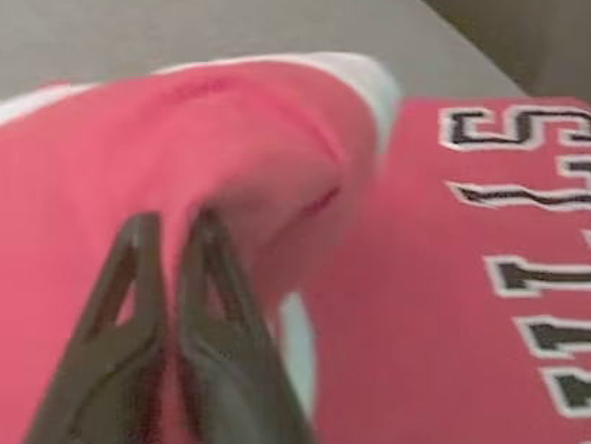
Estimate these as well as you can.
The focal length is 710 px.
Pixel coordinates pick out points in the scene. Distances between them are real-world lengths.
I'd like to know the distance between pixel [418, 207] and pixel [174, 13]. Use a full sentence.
As the crow flies, pixel [418, 207] to pixel [174, 13] is 147 mm.

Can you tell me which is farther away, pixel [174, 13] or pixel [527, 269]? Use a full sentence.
Comparing how far pixel [174, 13] and pixel [527, 269] are from the camera, the farther is pixel [174, 13].

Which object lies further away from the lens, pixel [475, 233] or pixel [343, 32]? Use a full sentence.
When pixel [475, 233] and pixel [343, 32] are compared by camera distance, the farther is pixel [343, 32].

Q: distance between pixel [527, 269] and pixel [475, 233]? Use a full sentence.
The actual distance between pixel [527, 269] and pixel [475, 233] is close to 17 mm.

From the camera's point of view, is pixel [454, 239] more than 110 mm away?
yep

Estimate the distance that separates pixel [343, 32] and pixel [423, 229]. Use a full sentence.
Pixel [343, 32] and pixel [423, 229] are 116 mm apart.

